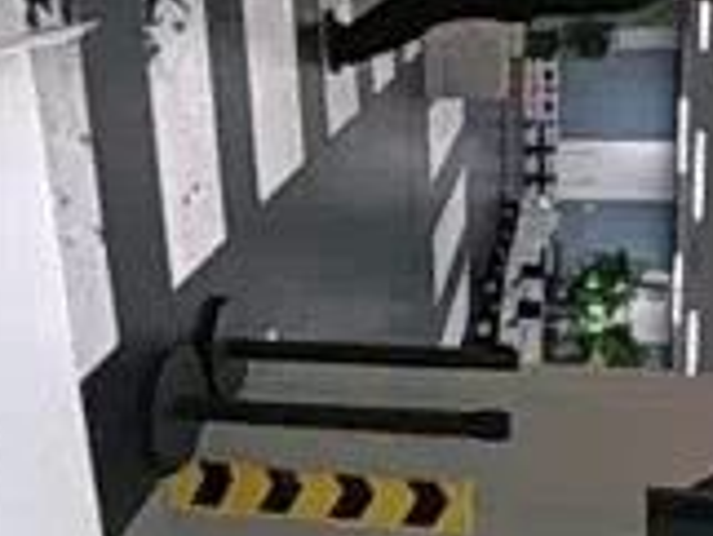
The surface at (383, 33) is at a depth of 4.03 m.
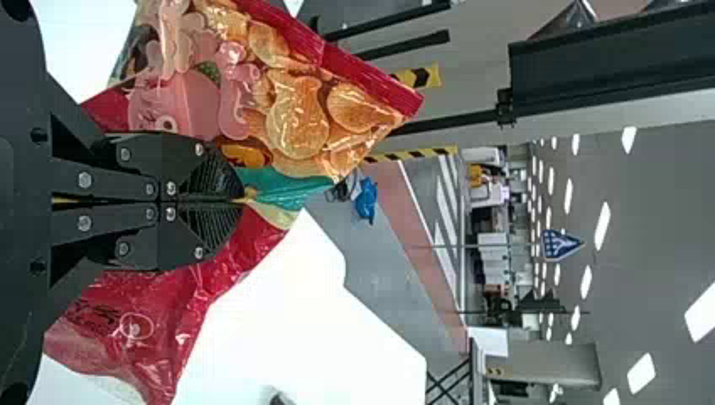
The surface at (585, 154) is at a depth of 6.87 m.
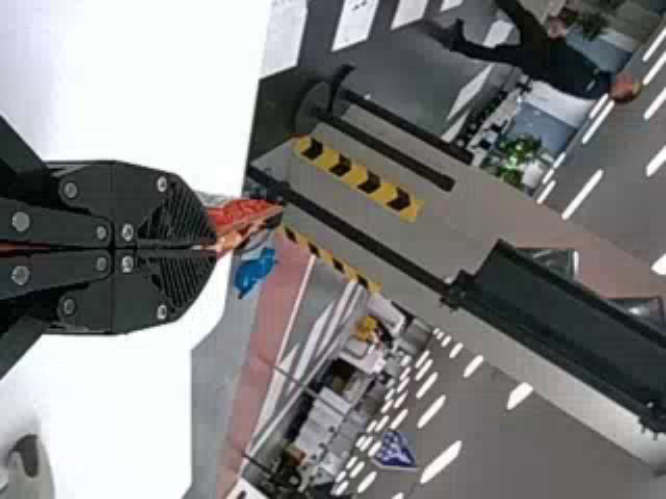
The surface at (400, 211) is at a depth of 2.38 m.
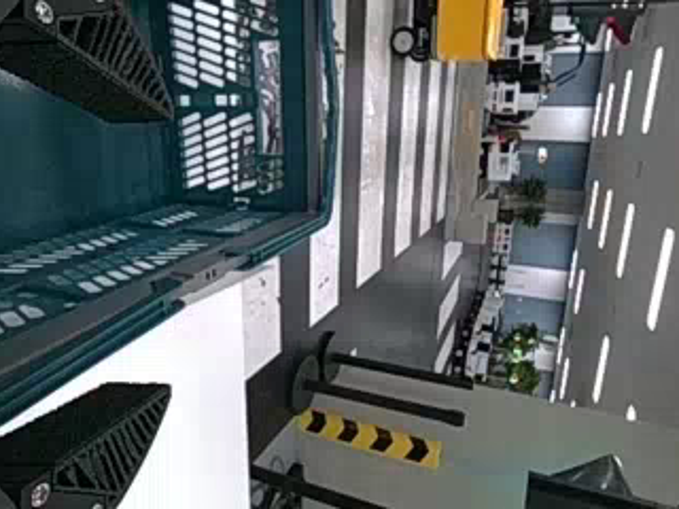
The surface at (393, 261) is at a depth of 4.06 m.
